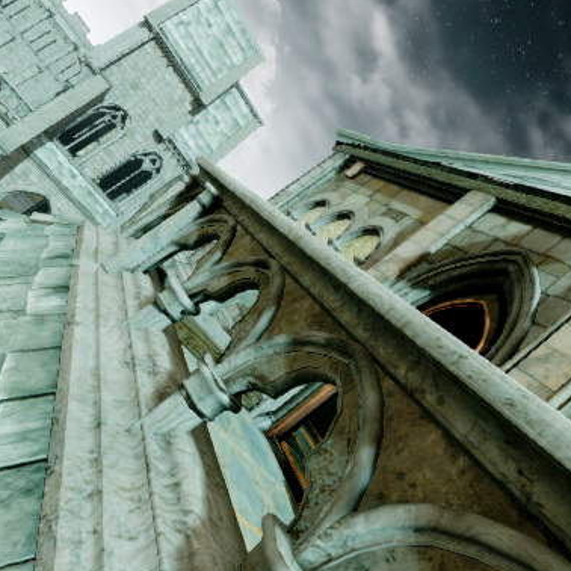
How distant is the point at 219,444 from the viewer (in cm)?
364

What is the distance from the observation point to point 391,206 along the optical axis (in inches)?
293

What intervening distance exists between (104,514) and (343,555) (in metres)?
0.83

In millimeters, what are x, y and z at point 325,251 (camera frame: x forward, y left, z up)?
(2128, -188, 147)

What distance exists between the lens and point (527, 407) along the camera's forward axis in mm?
1043

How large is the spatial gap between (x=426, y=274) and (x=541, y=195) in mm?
1620

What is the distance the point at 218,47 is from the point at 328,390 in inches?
1248

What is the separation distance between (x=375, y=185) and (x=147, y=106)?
87.4 feet

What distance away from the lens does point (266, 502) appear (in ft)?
11.9

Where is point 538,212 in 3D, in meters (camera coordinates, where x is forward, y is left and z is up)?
(5.15, -2.89, 0.83)

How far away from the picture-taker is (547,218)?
5053mm

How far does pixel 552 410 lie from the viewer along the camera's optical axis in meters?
1.02

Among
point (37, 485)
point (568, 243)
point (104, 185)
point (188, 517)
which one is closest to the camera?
point (188, 517)

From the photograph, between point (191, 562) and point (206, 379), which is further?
point (206, 379)

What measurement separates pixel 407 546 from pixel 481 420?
0.36 meters

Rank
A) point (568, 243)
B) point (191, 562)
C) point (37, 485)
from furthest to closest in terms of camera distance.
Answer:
point (568, 243) > point (37, 485) > point (191, 562)

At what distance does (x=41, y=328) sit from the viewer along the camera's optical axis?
9.20ft

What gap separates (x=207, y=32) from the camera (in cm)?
3162

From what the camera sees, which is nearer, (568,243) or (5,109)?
(568,243)

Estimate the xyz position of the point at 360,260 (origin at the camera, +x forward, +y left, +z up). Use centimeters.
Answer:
(660, -106, 34)

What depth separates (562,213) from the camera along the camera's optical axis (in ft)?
16.0

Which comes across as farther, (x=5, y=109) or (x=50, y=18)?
(x=50, y=18)

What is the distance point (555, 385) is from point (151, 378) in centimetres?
296
